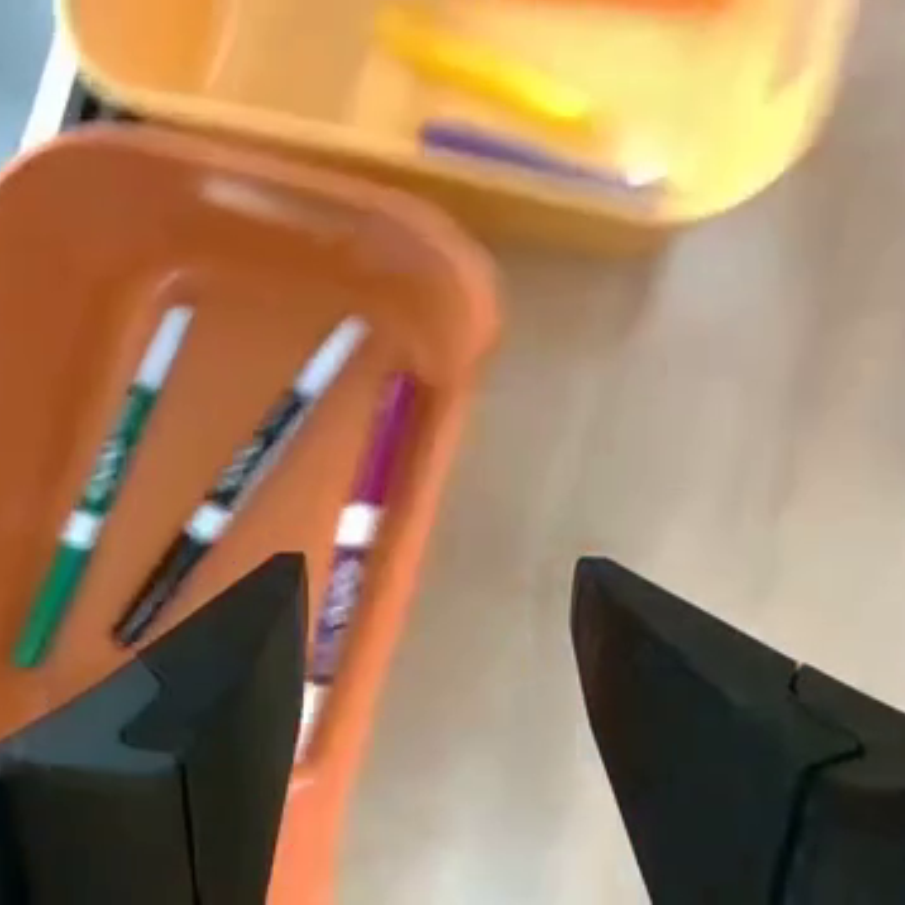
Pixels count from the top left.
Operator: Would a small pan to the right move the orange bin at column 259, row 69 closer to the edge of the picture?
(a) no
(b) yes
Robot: (b)
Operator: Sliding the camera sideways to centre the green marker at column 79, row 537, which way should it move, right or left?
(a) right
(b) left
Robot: (b)
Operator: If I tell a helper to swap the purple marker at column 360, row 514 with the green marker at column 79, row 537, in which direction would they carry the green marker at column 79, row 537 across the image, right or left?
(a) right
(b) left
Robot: (a)
